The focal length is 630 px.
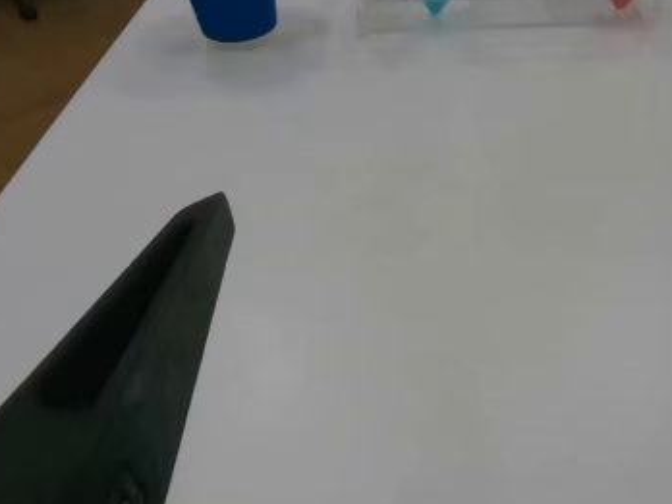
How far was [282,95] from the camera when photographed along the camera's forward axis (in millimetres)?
441

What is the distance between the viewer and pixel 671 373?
24.8 cm

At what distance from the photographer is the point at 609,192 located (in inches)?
13.08

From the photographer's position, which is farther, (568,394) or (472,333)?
(472,333)

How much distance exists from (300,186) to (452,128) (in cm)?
10.6

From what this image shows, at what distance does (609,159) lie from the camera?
353 mm

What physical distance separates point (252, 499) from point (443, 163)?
0.216 metres

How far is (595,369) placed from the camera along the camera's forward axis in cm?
25.5

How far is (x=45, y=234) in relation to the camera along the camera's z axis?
0.361m

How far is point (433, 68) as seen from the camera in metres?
0.448

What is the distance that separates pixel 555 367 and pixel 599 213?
107mm

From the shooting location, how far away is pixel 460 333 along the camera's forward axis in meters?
0.278

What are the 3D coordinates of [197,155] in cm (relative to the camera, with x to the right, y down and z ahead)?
(-8.3, -5.9, 39.8)

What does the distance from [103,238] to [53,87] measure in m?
1.891

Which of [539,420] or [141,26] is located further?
[141,26]

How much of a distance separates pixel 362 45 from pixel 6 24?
7.719 feet

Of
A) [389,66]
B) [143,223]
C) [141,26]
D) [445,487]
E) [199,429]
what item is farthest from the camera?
[141,26]

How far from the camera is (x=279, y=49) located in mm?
489

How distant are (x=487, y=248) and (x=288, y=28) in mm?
294

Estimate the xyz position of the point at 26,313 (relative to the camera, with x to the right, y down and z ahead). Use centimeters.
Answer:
(-14.5, 2.9, 32.1)

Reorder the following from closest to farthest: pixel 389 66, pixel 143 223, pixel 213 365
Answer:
1. pixel 213 365
2. pixel 143 223
3. pixel 389 66

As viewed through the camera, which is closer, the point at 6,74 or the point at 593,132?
the point at 593,132

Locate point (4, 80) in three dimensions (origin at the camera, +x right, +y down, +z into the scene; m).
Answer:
(-1.017, -0.536, 2.090)
